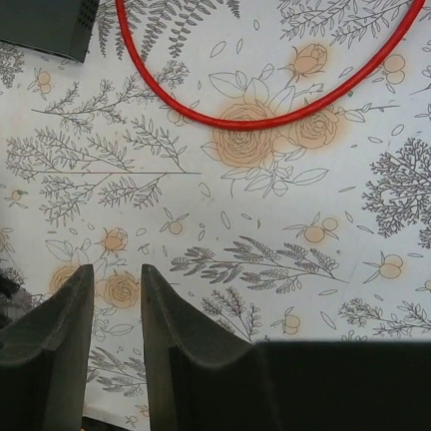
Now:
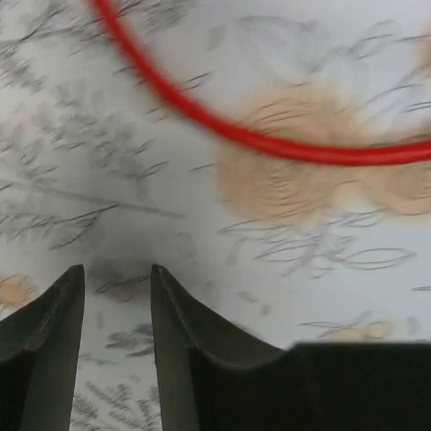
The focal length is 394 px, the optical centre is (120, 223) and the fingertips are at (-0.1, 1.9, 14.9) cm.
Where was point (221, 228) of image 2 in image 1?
[222, 176]
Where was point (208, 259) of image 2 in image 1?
[218, 196]
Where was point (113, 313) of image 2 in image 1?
[171, 244]
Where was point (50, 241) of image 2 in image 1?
[133, 202]
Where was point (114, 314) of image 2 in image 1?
[172, 245]
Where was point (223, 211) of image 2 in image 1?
[220, 165]
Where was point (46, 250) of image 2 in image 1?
[131, 208]
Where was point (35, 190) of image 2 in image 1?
[123, 174]
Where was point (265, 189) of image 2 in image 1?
[239, 149]
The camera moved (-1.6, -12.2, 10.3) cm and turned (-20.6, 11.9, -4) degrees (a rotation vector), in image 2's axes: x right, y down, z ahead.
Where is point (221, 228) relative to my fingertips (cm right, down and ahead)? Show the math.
In image 1: (222, 176)
Lens distortion: small
Corrected for the turn = (222, 176) rotated by (20.6, -11.9, 4) degrees = (152, 28)
Shift in y = 28 - 228 = -200 px
Pixels from centre = 28 - 223 = -195 px
Depth = (focal length * move down - pixels from centre * move ahead) / shift = (394 * (-12.2) - (-195) * 10.3) / (-200) = (-4806.8 - (-2008.5)) / (-200) = -2798.3 / (-200) = 14.0 cm
Right of the camera = (x - centre x) * depth / focal length = (221 - 120) * 14.0 / 394 = 3.6 cm
Down from the camera = (y - centre y) * depth / focal length = (228 - 223) * 14.0 / 394 = 0.2 cm
Offset = (right, down, depth) - fingertips = (3.6, 0.2, 14.0) - (-0.1, 1.9, 14.9) = (3.7, -1.7, -0.9) cm
Between the fingers? no
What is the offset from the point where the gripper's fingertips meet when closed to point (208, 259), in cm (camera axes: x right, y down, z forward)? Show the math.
In image 1: (218, 196)
Lens distortion: small
Corrected for the turn = (218, 196) rotated by (20.6, -11.9, 4) degrees = (145, 51)
Shift in y = 51 - 259 = -208 px
Pixels from centre = 51 - 223 = -172 px
Depth = (focal length * move down - pixels from centre * move ahead) / shift = (394 * (-12.2) - (-172) * 10.3) / (-208) = (-4806.8 - (-1771.6)) / (-208) = -3035.2 / (-208) = 14.6 cm
Right of the camera = (x - centre x) * depth / focal length = (208 - 120) * 14.6 / 394 = 3.3 cm
Down from the camera = (y - centre y) * depth / focal length = (259 - 223) * 14.6 / 394 = 1.3 cm
Offset = (right, down, depth) - fingertips = (3.3, 1.3, 14.6) - (-0.1, 1.9, 14.9) = (3.4, -0.6, -0.3) cm
Between the fingers? maybe
